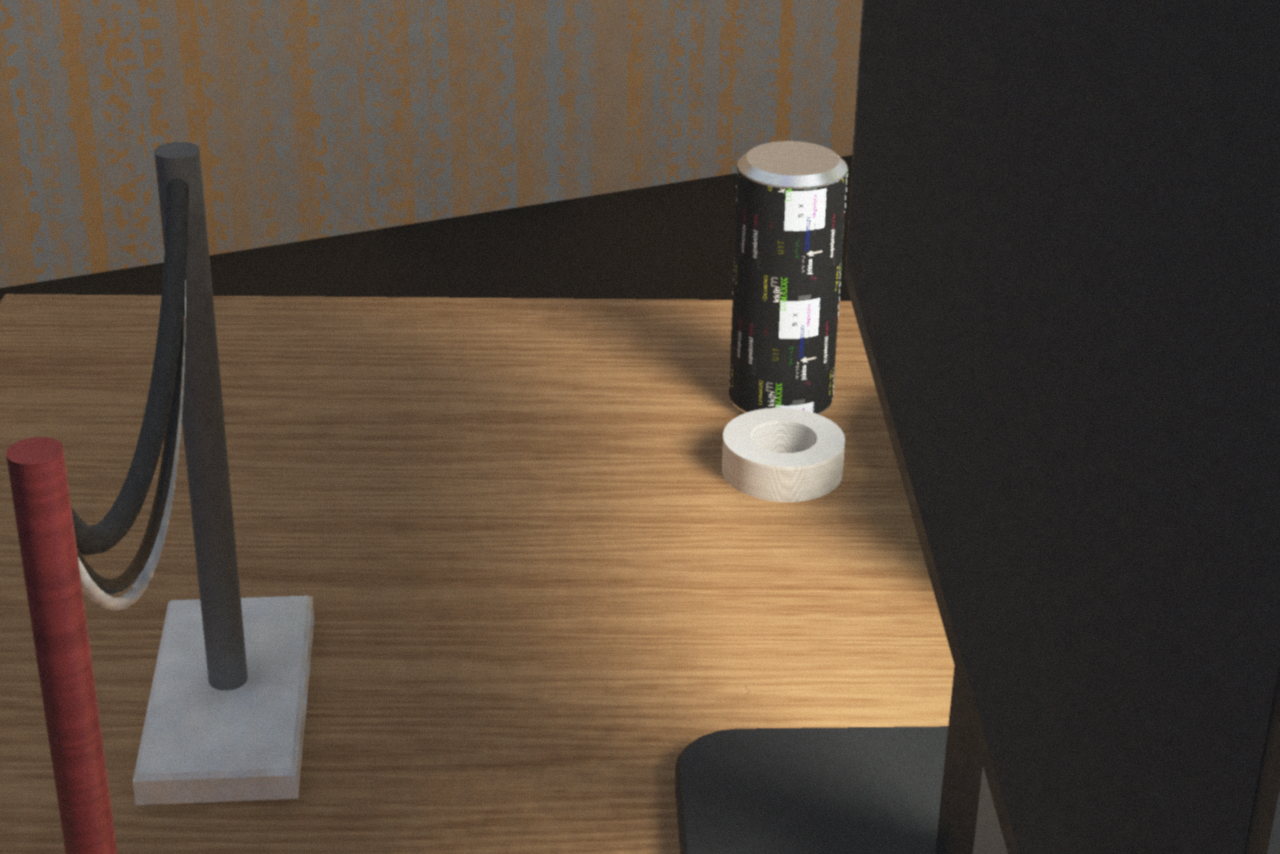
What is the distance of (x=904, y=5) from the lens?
0.763m

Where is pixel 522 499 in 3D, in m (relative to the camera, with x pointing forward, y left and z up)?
(1.007, 0.055, -0.034)

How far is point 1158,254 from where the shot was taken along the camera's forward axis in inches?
17.38

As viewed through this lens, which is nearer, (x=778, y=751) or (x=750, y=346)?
(x=778, y=751)

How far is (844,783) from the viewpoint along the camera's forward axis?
2.649 feet

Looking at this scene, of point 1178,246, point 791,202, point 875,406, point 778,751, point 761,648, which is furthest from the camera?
point 875,406

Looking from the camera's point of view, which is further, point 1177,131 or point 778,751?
point 778,751

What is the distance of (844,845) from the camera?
776 mm

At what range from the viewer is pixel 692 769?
32.04 inches

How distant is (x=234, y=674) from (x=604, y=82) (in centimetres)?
269.7

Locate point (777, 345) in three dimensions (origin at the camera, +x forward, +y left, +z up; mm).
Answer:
(1050, -68, 40)

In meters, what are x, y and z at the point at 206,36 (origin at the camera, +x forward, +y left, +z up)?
(3.154, 0.640, 0.576)

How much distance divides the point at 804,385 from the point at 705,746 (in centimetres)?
28.2

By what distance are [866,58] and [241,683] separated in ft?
1.156

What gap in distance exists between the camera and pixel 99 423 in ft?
3.500

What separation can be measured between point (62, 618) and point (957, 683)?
330 millimetres

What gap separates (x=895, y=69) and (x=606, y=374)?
1.213 ft

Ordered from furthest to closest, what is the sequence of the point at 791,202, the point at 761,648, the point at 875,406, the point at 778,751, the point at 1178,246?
1. the point at 875,406
2. the point at 791,202
3. the point at 761,648
4. the point at 778,751
5. the point at 1178,246

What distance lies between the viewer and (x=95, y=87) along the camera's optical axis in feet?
10.239

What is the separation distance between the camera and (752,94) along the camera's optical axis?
358.1 centimetres

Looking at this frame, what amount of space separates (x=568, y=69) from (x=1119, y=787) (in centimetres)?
302.5

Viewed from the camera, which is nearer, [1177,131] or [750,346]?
[1177,131]

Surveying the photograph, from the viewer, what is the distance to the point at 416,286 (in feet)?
10.576
